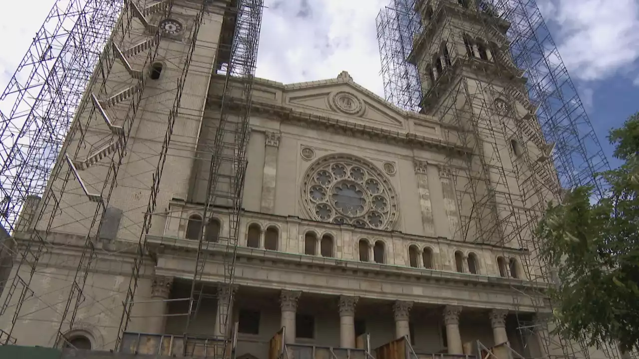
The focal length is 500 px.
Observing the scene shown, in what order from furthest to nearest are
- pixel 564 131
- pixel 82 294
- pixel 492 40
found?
pixel 492 40 → pixel 564 131 → pixel 82 294

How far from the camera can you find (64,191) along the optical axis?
18766 mm

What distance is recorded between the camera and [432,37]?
1443 inches

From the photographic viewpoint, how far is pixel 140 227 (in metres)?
19.1

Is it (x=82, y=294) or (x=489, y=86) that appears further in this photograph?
(x=489, y=86)

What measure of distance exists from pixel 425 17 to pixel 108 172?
1131 inches

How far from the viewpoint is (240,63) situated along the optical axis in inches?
1069

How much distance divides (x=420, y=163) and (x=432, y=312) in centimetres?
932

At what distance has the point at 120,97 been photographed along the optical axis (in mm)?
21578

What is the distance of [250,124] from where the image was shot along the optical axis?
2480 cm

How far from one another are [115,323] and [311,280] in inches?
271

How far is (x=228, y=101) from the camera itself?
24062mm

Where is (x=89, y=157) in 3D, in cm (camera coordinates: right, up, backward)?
(-888, 84, -1911)

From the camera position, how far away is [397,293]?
18984mm

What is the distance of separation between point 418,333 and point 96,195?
14.0 metres

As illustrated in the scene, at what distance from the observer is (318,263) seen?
18.4m

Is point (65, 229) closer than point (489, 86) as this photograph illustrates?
Yes

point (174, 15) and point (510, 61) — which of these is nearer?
point (174, 15)

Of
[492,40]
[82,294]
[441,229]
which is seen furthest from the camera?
[492,40]

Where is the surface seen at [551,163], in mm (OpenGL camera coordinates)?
(13377, 934, -28547)

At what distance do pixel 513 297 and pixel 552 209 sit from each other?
8.58m

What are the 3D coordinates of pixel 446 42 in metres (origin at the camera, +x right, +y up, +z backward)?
(8.81, 9.53, -34.38)

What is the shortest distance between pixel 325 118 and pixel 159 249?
12072 millimetres
